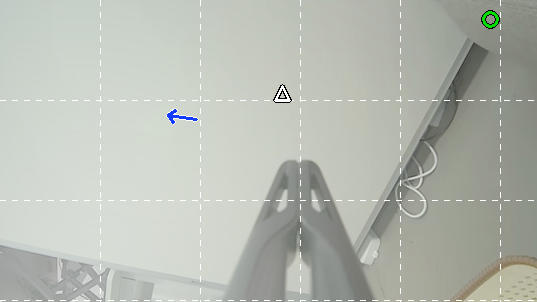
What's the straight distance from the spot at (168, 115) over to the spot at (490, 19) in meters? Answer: 0.65 m.
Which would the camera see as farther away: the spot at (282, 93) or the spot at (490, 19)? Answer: The spot at (282, 93).
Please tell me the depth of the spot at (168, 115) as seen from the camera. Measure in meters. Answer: 0.76 m.
